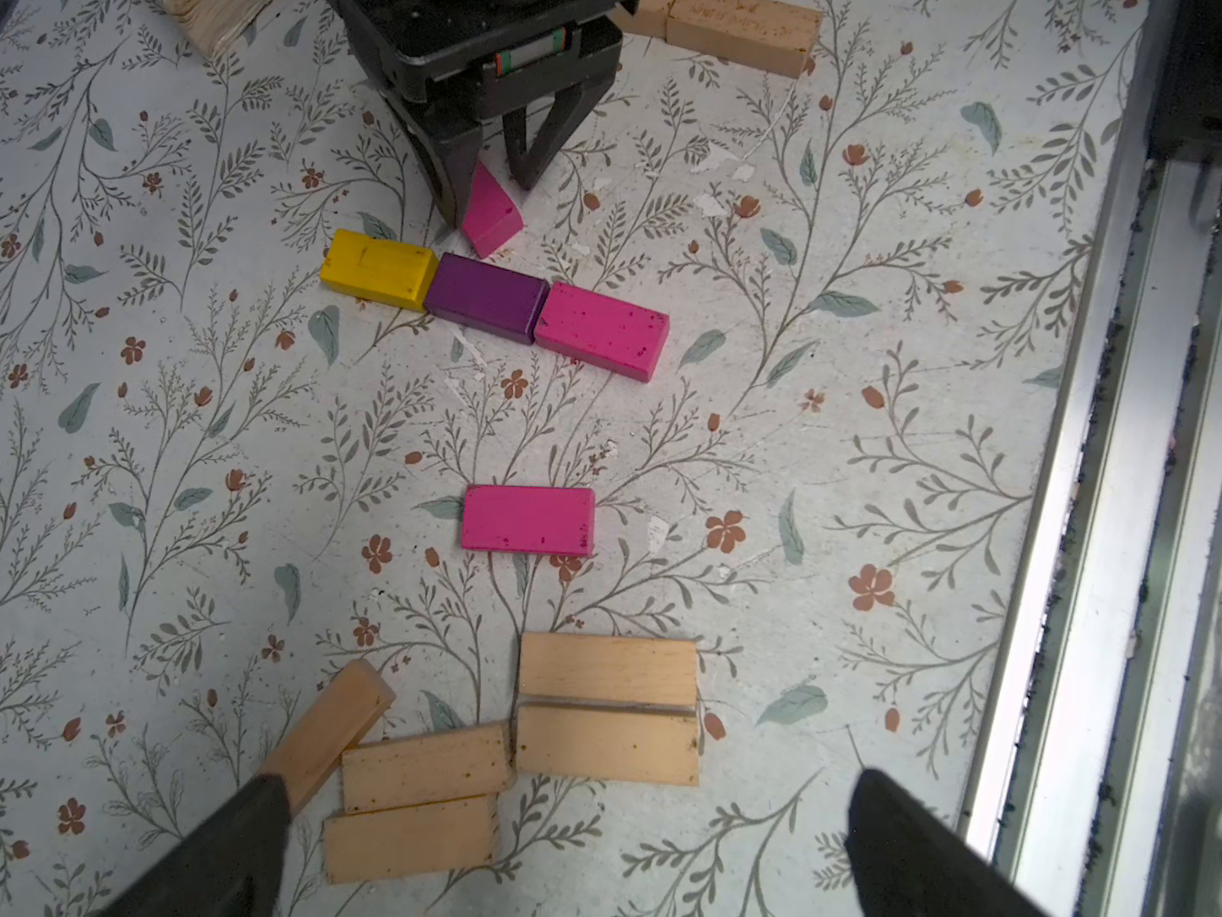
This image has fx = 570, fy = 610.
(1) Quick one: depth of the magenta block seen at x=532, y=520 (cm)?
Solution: roughly 25.7cm
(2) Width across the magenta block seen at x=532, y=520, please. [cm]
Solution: roughly 2.8cm
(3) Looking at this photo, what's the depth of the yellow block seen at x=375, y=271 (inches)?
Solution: roughly 11.7in
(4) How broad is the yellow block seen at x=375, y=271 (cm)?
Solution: roughly 3.1cm
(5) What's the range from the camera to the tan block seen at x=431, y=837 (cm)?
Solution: roughly 23.9cm
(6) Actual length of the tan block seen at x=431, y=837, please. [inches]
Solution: roughly 3.0in
